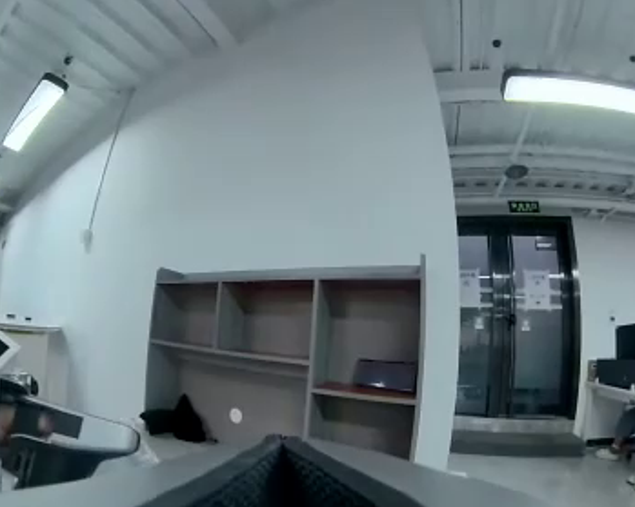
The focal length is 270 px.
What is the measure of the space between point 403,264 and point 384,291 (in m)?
0.092

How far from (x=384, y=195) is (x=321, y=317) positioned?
0.421m

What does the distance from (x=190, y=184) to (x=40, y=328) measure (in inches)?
42.94

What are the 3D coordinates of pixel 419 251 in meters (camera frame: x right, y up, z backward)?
(0.283, 0.010, -0.760)

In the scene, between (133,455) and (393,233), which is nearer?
(133,455)

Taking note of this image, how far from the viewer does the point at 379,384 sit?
0.643m

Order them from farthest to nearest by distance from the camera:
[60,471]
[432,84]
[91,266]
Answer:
1. [91,266]
2. [432,84]
3. [60,471]

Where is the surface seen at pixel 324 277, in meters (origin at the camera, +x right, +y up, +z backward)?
(0.019, -0.058, -0.684)

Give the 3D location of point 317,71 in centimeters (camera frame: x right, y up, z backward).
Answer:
(1.3, 78.0, -111.4)

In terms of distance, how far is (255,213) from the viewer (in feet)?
3.244

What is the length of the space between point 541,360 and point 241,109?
3.803m

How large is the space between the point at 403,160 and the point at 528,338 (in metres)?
3.207

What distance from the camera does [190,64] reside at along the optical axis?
62.50 inches

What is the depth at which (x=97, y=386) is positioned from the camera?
106.7 centimetres

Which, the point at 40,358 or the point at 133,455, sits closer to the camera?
the point at 133,455

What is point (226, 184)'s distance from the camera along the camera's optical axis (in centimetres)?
108.7

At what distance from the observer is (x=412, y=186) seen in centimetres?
82.6

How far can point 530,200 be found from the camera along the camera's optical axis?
2.550m

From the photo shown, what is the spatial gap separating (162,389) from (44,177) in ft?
10.853

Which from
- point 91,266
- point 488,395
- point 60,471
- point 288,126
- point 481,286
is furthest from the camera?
point 481,286

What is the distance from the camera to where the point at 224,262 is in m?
0.972

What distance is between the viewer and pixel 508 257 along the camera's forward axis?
3153mm

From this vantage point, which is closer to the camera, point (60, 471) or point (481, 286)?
point (60, 471)
